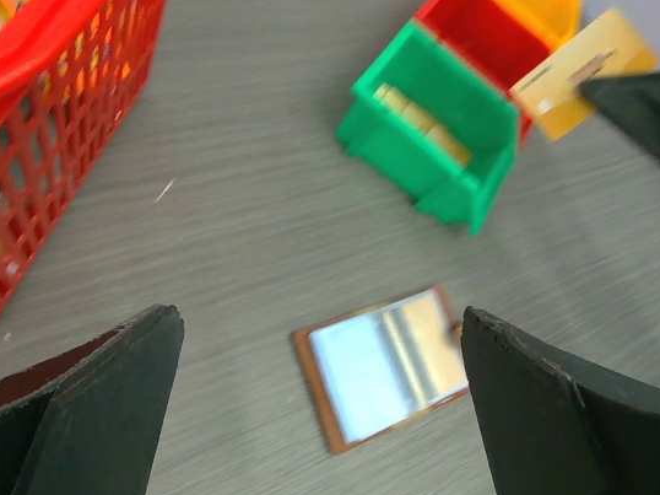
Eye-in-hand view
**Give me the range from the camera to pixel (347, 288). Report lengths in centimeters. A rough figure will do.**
44 centimeters

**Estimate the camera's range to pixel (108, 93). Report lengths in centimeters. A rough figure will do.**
32 centimeters

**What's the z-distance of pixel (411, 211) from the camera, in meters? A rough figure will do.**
0.49 meters

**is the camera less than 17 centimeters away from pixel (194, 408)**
nope

